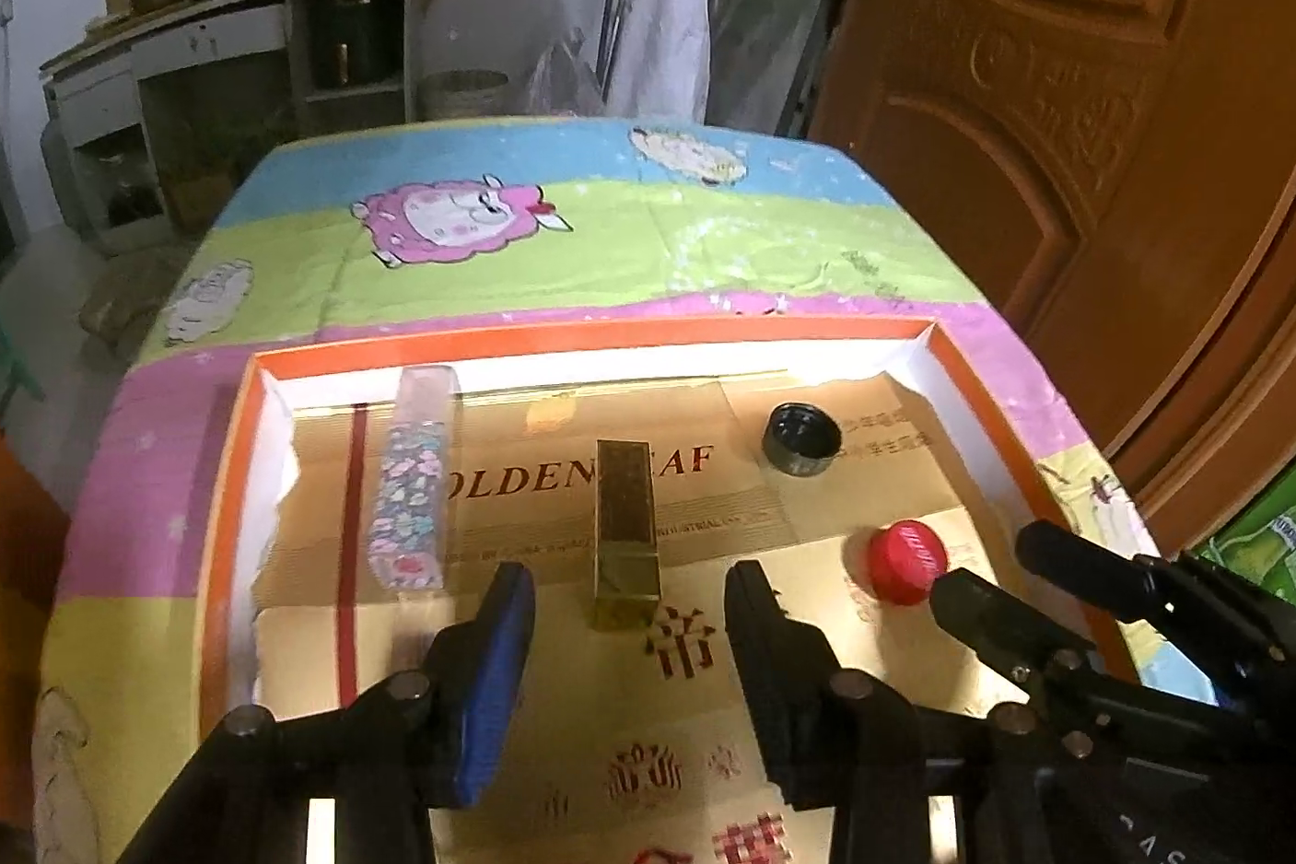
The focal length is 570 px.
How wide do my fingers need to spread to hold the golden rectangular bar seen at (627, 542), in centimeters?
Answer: 1.7 cm
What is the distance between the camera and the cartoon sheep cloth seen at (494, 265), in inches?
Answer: 11.0 in
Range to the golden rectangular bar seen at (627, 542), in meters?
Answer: 0.159 m
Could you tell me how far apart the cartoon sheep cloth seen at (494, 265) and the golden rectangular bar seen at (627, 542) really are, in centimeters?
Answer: 18.3 cm
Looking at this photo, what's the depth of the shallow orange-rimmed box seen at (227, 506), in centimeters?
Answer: 14.1 cm
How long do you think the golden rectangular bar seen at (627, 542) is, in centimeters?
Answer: 6.1 cm
